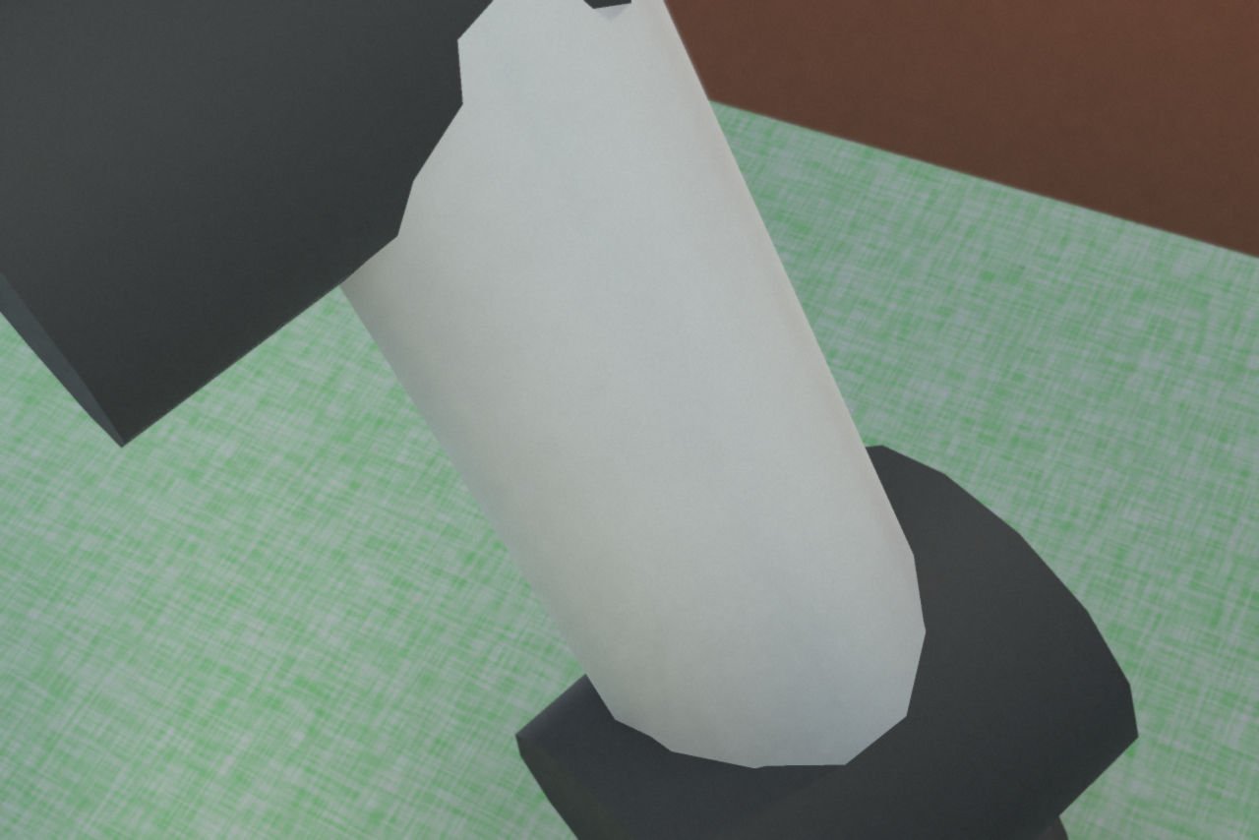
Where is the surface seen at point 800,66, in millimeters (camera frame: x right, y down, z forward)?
(107, -222, 1102)

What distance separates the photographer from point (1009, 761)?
1.136 feet

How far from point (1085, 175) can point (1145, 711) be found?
2.004ft

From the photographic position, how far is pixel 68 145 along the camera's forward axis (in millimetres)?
220

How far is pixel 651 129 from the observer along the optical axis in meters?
0.269

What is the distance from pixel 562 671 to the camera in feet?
1.767

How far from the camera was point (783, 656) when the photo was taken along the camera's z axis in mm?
318

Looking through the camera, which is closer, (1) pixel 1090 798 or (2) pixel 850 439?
(2) pixel 850 439

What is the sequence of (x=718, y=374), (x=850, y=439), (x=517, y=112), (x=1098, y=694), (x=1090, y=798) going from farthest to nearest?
1. (x=1090, y=798)
2. (x=1098, y=694)
3. (x=850, y=439)
4. (x=718, y=374)
5. (x=517, y=112)

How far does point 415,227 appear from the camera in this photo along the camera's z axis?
26.3 cm

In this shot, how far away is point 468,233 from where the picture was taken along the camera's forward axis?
26.2 cm

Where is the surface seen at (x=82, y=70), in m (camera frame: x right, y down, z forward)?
(-0.069, -0.044, 0.220)

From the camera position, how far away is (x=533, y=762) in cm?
37.8

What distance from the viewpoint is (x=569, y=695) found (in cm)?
36.9

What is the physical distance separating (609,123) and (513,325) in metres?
0.035

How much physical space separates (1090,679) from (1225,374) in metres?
0.239

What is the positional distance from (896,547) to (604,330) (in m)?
0.094

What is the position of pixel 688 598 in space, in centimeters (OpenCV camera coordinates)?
(1.0, 3.1, 30.7)

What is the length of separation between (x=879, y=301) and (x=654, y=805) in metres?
0.299

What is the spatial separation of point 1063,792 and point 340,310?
1.156 feet

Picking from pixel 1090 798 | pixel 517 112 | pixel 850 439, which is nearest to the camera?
pixel 517 112

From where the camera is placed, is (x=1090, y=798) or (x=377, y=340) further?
(x=1090, y=798)

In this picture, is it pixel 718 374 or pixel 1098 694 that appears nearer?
pixel 718 374
